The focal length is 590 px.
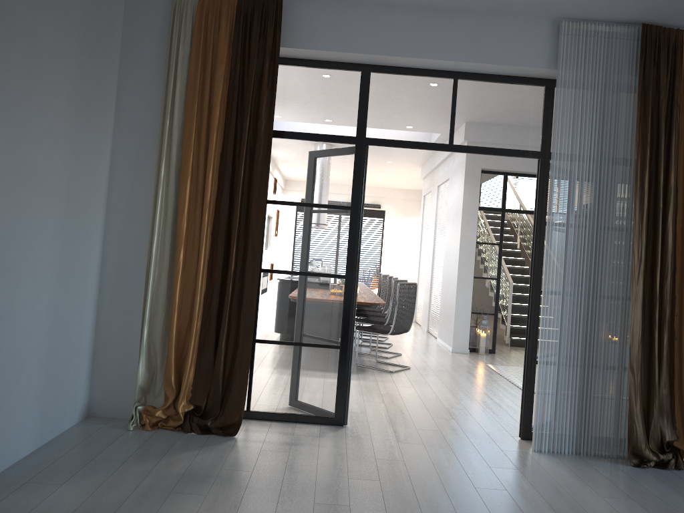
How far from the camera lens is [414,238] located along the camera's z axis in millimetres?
16998

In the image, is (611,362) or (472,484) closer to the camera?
(472,484)

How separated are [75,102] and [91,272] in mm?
1135

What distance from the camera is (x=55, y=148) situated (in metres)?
3.37

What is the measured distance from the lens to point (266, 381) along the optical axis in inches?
172

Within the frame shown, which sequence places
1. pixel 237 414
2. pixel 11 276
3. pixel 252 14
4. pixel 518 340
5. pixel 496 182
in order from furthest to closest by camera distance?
pixel 518 340, pixel 496 182, pixel 252 14, pixel 237 414, pixel 11 276

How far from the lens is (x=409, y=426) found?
4.51 metres

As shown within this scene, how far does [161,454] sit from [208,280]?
1.16m

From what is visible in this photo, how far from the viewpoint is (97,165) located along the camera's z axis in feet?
13.0

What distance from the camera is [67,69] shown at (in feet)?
11.3

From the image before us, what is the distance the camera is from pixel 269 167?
442 cm

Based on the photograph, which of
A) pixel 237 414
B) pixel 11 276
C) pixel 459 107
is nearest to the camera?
pixel 11 276

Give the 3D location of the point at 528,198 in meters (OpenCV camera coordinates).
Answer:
(2.79, -0.64, 8.84)

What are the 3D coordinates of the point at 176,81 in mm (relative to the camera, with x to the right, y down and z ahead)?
(-1166, -1118, 4158)

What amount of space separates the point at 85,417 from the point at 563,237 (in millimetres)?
3564

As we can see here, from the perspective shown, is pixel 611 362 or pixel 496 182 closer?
pixel 611 362

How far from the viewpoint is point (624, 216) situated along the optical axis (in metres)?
4.18

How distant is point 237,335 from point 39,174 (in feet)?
5.19

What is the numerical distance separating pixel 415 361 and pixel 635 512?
14.4ft

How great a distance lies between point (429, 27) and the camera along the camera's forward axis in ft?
13.9

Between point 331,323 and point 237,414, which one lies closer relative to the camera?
point 237,414

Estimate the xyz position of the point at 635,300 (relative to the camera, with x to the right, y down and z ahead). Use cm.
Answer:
(199, 41, 401)

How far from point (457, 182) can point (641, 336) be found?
532cm
